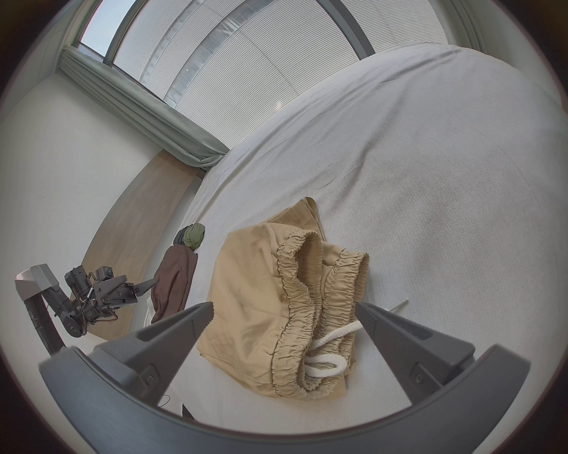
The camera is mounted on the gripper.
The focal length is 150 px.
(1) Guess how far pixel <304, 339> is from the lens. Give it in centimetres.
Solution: 11.0
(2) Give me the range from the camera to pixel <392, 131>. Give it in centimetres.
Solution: 19.5
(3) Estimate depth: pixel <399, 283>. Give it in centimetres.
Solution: 11.5
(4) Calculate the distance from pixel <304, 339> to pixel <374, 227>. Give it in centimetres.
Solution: 13.4
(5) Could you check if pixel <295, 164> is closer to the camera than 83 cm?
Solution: yes
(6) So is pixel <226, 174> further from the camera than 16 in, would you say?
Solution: yes
